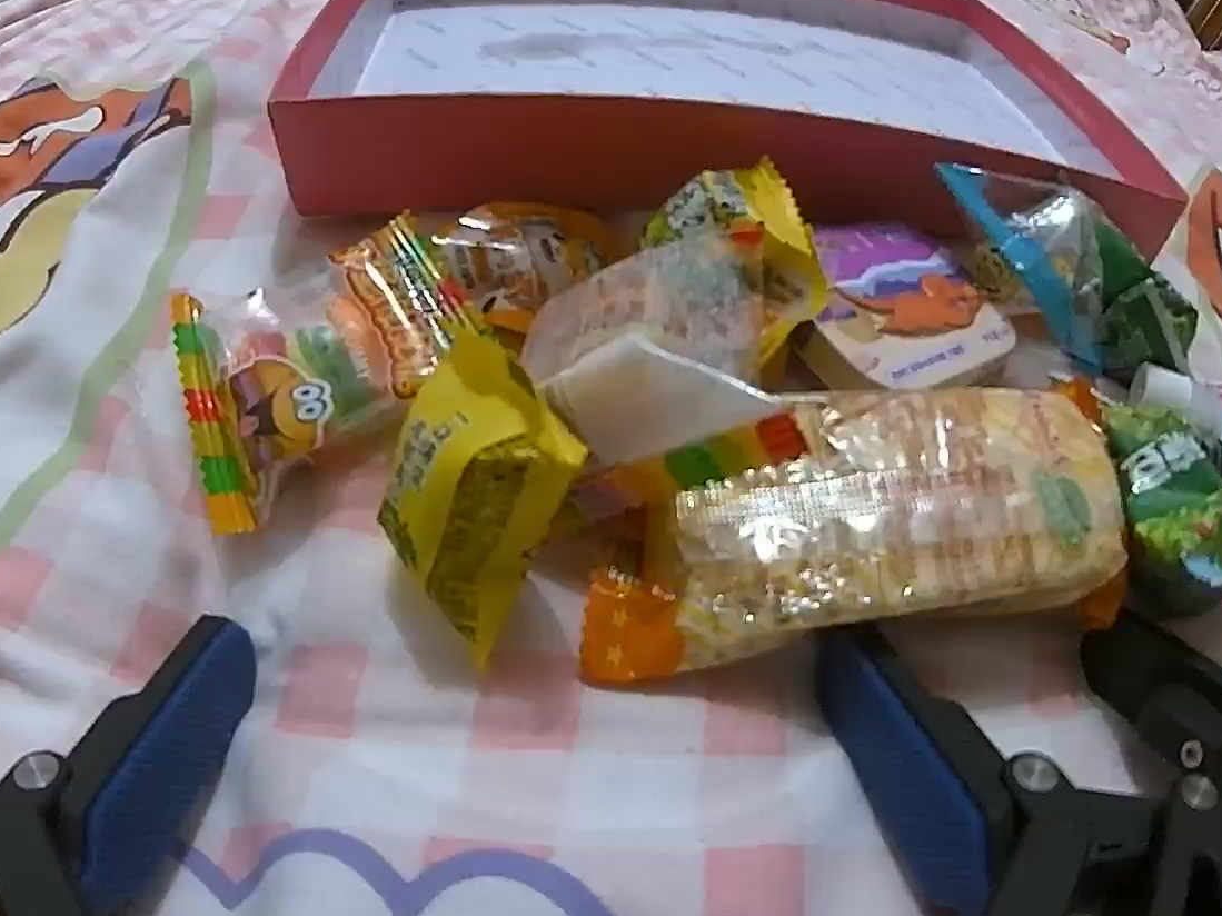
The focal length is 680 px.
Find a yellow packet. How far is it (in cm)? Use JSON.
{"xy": [490, 461], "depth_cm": 8.5}
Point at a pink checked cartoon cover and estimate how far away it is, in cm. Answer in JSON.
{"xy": [447, 888], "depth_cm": 6.4}
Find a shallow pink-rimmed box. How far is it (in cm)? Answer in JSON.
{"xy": [583, 70], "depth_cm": 20.1}
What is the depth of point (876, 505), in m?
0.092
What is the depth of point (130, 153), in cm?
15.9
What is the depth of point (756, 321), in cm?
10.4
